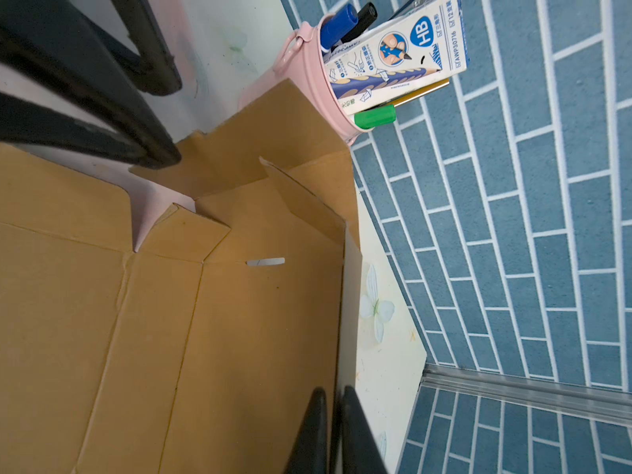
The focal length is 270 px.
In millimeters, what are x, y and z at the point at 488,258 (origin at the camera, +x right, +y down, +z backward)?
(268, 32, -401)

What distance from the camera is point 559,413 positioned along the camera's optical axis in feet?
1.413

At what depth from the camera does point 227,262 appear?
8.02 inches

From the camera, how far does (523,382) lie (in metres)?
0.471

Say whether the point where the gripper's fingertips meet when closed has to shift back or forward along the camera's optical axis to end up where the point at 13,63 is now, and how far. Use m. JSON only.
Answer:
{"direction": "back", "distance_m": 0.032}

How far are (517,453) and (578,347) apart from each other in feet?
0.640

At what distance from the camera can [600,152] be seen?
0.908ft

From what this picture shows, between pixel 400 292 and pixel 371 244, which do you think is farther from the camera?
pixel 400 292

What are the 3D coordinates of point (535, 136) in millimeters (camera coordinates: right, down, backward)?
(254, -109, -300)

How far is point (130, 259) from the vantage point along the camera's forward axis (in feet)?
0.643

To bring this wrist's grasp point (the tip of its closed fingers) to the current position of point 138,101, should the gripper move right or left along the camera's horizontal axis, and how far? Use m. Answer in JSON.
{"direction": "left", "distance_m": 0.058}

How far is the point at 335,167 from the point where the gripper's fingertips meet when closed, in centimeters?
10.4

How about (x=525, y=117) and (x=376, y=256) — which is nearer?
(x=525, y=117)

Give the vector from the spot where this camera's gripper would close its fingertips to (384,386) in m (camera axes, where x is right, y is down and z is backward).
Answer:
(0.110, 0.177, -0.334)

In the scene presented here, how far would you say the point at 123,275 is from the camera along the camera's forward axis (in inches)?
7.53

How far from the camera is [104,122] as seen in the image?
0.091m

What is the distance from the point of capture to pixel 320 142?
0.446ft

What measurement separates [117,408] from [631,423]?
0.666m

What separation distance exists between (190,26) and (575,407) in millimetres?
734

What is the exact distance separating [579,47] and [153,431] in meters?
0.476

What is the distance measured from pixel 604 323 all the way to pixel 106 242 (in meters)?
0.591

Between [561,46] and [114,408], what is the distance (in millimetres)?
473

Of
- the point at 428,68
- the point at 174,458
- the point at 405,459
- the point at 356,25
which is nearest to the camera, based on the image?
the point at 174,458

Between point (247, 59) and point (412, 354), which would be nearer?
point (247, 59)

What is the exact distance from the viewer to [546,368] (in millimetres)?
442

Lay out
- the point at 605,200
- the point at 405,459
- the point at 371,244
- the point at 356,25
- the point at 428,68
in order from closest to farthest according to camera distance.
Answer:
the point at 428,68 → the point at 356,25 → the point at 605,200 → the point at 371,244 → the point at 405,459

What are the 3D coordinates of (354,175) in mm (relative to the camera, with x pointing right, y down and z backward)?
(69, -98, -461)
